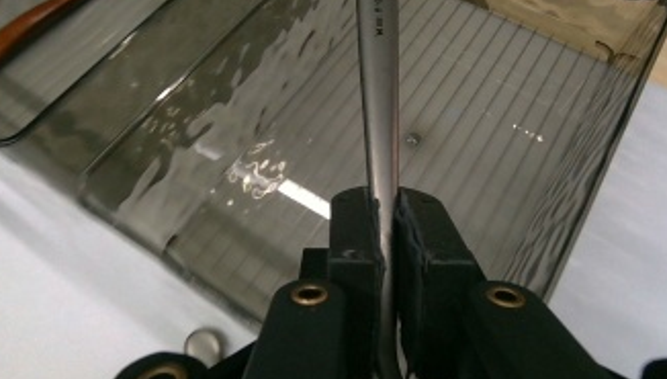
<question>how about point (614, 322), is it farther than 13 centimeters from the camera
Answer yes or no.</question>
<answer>yes</answer>
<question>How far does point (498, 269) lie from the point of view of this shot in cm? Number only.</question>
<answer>21.4</answer>
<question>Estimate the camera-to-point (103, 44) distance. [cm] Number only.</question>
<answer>28.5</answer>
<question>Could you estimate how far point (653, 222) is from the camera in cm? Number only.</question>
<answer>22.4</answer>
